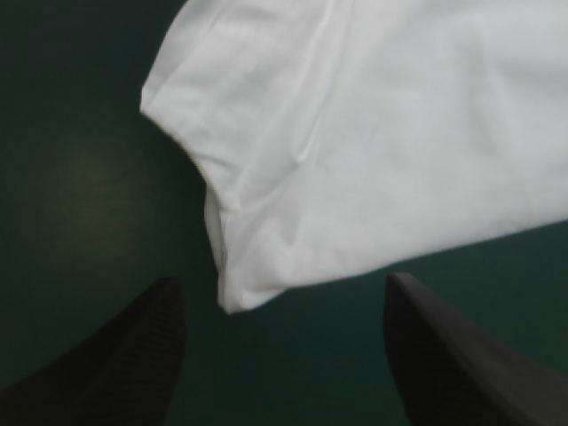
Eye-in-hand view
Q1. Quick one: depth of the shirt at 373,161?
1) 0.419 m 2) 0.787 m 3) 0.223 m
A1. 3)

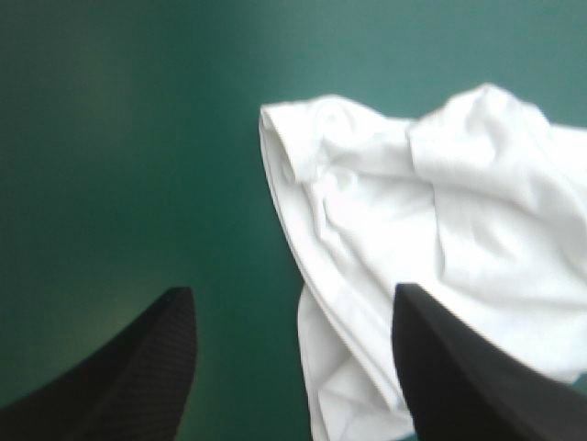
Q2. Quick one: depth of the T-shirt at 440,211?
1) 0.613 m 2) 0.317 m
A2. 2)

